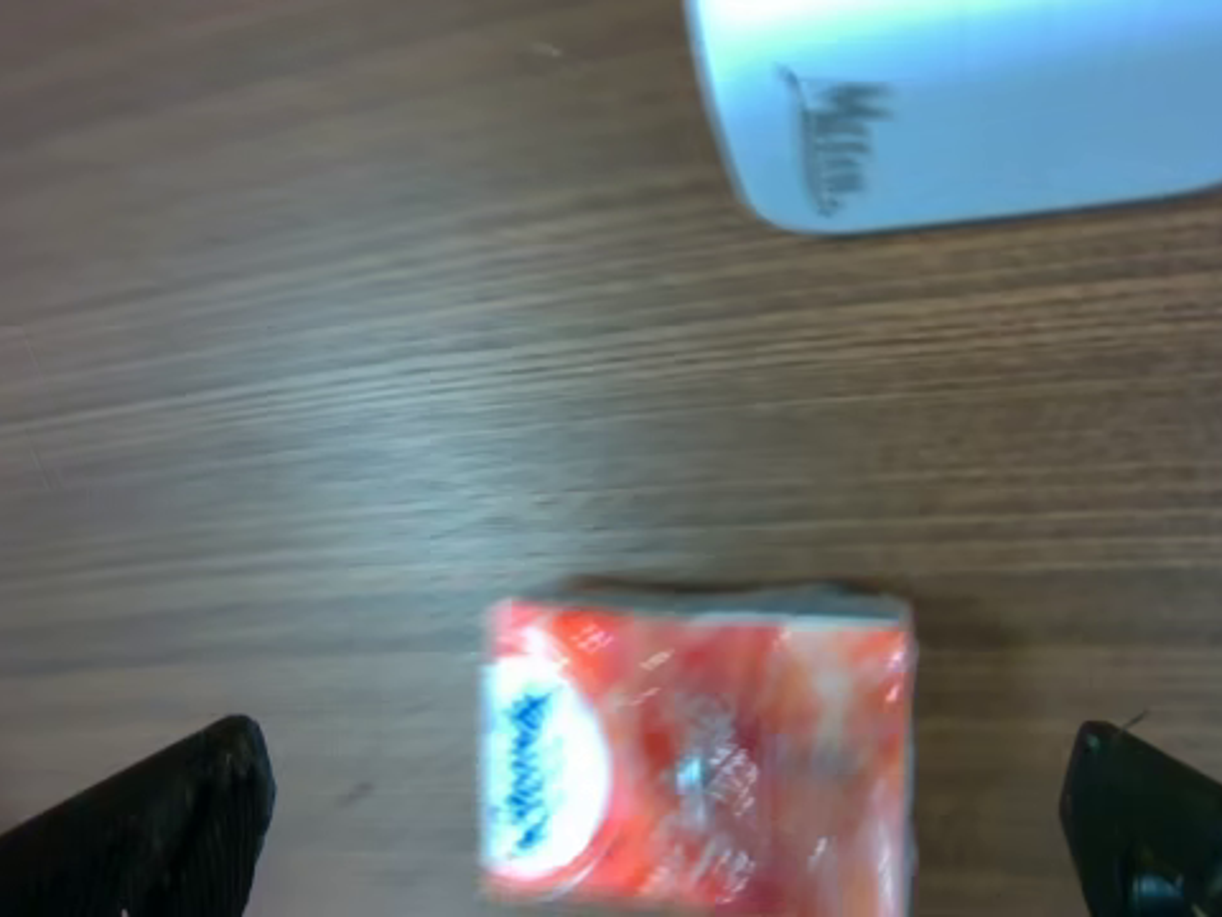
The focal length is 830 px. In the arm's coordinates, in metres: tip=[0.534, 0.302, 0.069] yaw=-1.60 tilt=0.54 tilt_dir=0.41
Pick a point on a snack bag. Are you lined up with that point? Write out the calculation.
Snack bag: at (701, 714)
Where the gripper would land: (728, 686)
Gap right in the image ≈ -0.005 m
Gap up in the image ≈ -0.005 m
Image right, in the arm's axes = (cos(yaw), sin(yaw)) = (cos(-1.60), sin(-1.60)) = (-0.029, -1.000)
Image up, in the arm's axes = (-sin(yaw), cos(yaw)) = (1.000, -0.029)
Move = gap right × image right + gap up × image up = -0.005 × (-0.029, -1.000) + (-0.005) × (1.000, -0.029) = (-0.005, 0.005) m
Target = tip + move = (0.534, 0.302) + (-0.005, 0.005) = (0.529, 0.307) m
Length of the move = √((-0.005)² + 0.005²) = 0.007 m
Lined up (within 0.02 m)? 0.007 < 0.02, so yes
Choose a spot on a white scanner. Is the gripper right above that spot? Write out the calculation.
White scanner: at (915, 113)
Where the gripper would land: (728, 686)
Gap right in the image ≈ 0.029 m
Gap up in the image ≈ 0.085 m
Image right, in the arm's axes = (cos(yaw), sin(yaw)) = (cos(-1.60), sin(-1.60)) = (-0.029, -1.000)
Image up, in the arm's axes = (-sin(yaw), cos(yaw)) = (1.000, -0.029)
Move = gap right × image right + gap up × image up = 0.029 × (-0.029, -1.000) + 0.085 × (1.000, -0.029) = (0.084, -0.031) m
Target = tip + move = (0.534, 0.302) + (0.084, -0.031) = (0.618, 0.271) m
Length of the move = √(0.084² + (-0.031)²) = 0.090 m
Lined up (within 0.02 m)? 0.090 ≥ 0.02, so no
